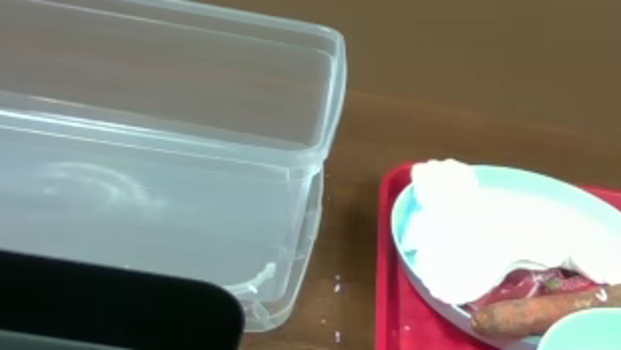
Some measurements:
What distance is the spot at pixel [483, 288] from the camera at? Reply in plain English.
Judging by eye, the spot at pixel [483, 288] is 0.375 m from the camera.
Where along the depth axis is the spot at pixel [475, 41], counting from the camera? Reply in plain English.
Judging by eye, the spot at pixel [475, 41] is 0.586 m from the camera.
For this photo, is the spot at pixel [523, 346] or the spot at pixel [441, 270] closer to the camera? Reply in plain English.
The spot at pixel [523, 346] and the spot at pixel [441, 270] differ in depth, and the closer of them is the spot at pixel [523, 346].
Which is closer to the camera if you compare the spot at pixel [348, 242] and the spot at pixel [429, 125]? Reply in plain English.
In this photo, of the spot at pixel [348, 242] and the spot at pixel [429, 125], the one closer to the camera is the spot at pixel [348, 242].
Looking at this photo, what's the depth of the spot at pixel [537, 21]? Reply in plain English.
The camera's distance to the spot at pixel [537, 21] comes out to 0.571 m.
